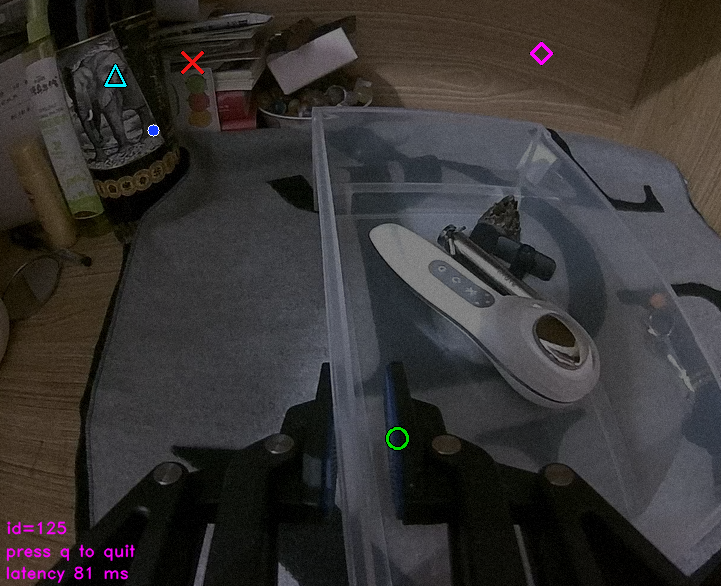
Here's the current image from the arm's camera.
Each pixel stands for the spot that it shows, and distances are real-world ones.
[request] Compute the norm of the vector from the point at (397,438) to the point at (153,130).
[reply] Around 22.0 cm, point to point.
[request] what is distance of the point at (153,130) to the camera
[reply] It's 18.6 cm away.
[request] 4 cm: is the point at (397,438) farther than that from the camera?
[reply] Yep.
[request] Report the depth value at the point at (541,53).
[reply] Somewhere near 33.5 cm.
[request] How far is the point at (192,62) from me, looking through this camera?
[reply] Depth: 21.1 cm.
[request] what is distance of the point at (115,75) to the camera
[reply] Approximately 14.2 cm.
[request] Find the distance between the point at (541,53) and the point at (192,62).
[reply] Best guess: 38.7 cm.
